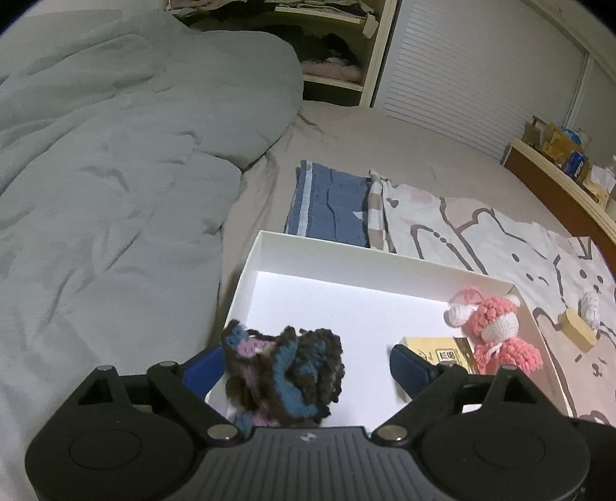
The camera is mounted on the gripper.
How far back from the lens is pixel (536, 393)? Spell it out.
seven centimetres
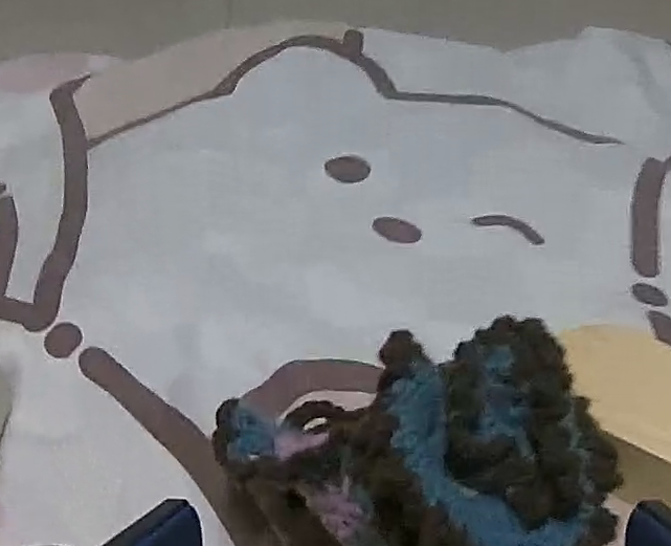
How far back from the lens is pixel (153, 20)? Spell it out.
fifty centimetres
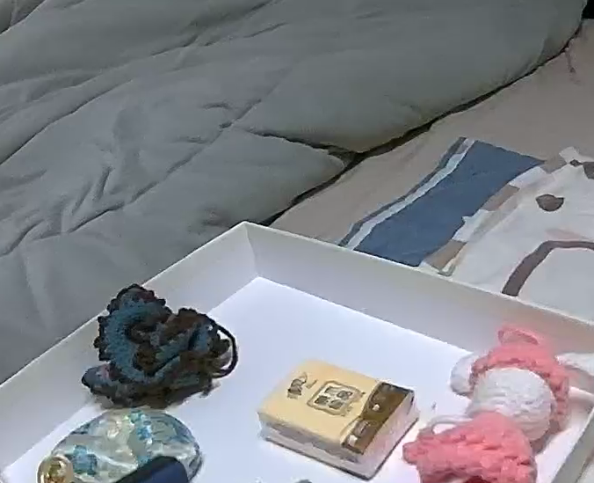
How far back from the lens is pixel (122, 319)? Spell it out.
forty-one centimetres
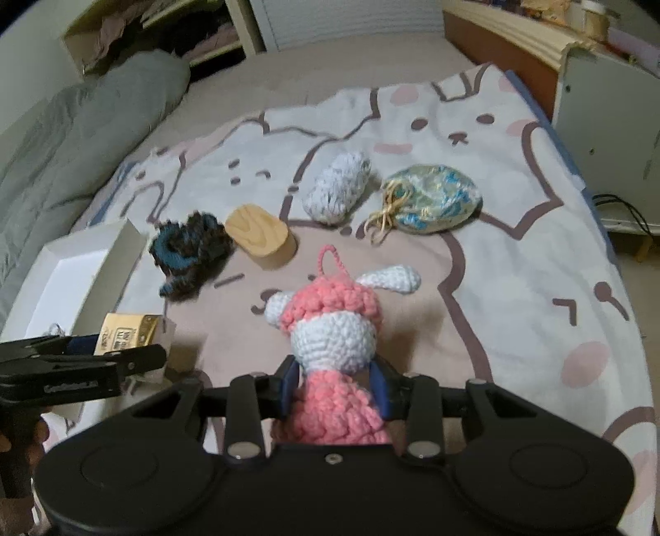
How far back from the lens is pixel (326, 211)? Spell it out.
twenty-seven centimetres
